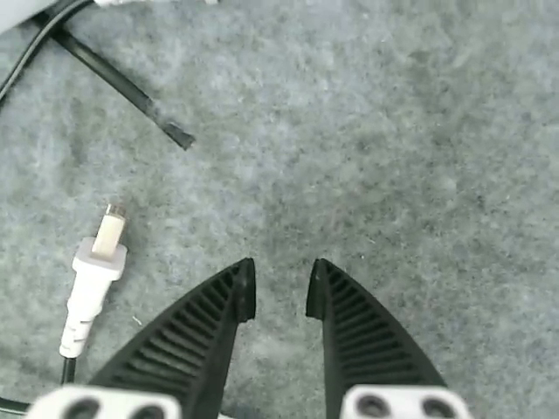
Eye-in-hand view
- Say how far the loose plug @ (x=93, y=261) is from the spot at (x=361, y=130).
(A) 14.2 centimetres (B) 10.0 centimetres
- B
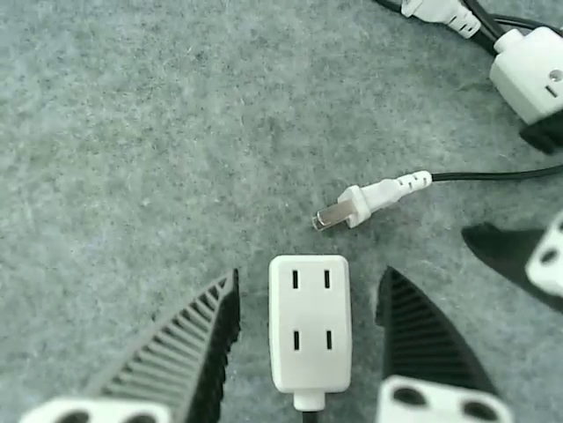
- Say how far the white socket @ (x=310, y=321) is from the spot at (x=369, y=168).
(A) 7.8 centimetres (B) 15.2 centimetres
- A
